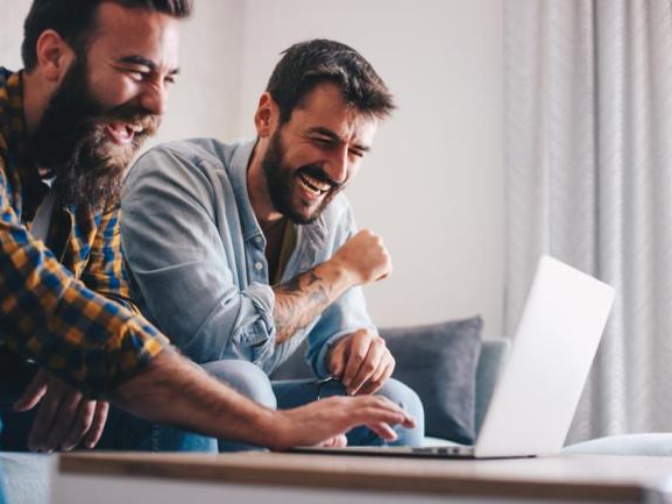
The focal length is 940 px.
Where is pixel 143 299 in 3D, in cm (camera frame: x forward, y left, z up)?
(164, 34, -8)

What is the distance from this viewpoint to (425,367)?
9.26 feet

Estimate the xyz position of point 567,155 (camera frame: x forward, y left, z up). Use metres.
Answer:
(3.20, -0.79, 0.33)

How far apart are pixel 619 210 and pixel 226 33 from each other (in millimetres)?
1699

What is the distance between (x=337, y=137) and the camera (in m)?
1.84

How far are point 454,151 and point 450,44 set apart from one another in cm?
41

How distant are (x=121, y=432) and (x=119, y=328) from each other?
1.28ft

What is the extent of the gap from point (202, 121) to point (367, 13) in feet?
2.54

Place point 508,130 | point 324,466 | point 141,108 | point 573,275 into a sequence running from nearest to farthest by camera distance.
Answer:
point 324,466
point 573,275
point 141,108
point 508,130

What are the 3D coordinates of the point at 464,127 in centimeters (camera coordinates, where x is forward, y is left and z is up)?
(347, -47, 46)

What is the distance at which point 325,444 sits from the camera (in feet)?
4.07

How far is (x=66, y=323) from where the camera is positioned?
1.01 m

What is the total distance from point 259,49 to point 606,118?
1.48 meters

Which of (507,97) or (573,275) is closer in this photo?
(573,275)

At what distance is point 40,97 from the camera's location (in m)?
1.31

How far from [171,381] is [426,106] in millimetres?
2674

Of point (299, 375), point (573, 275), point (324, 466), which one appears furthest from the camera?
point (299, 375)

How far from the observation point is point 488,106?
3447 mm

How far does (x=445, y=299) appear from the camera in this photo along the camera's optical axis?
3.40 m

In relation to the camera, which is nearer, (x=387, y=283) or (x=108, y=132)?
(x=108, y=132)

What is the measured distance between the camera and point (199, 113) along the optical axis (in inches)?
139

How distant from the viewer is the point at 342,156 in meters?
1.84

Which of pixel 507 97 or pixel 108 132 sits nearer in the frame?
pixel 108 132
